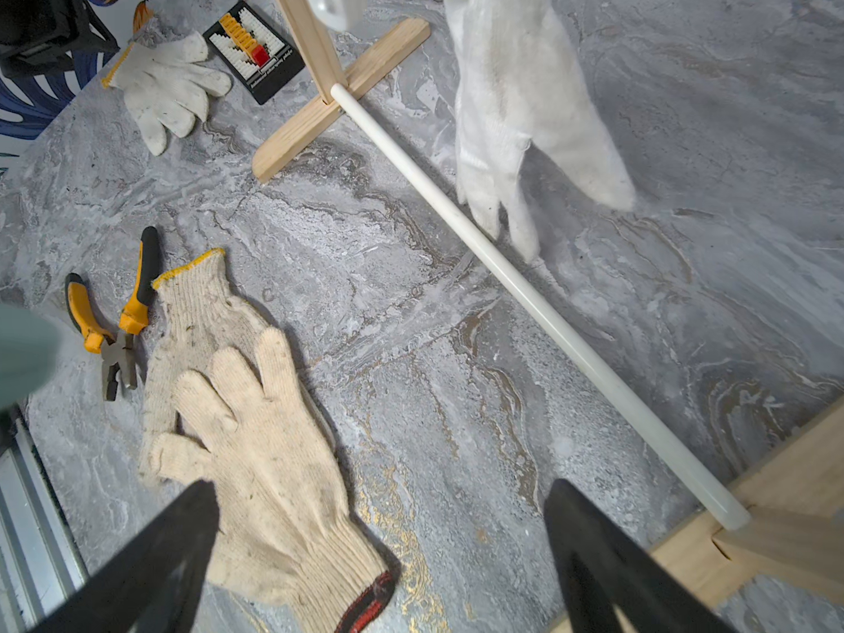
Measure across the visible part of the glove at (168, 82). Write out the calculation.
Actual span ≈ 12.3 cm
Opposite edges: (128, 111), (208, 54)
Span in the image = √((208 − 128)² + (111 − 54)²) = 98 px
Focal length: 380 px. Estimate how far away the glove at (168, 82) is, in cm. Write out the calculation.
Depth = focal length × actual span ÷ span in the image = 380 × 12.3 ÷ 98 = 47.7 cm
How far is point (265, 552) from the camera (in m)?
0.261
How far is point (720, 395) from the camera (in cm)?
23.0
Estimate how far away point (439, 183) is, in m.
0.332
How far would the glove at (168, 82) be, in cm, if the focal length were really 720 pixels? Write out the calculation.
Depth = focal length × actual span ÷ span in the image = 720 × 12.3 ÷ 98 = 90.4 cm
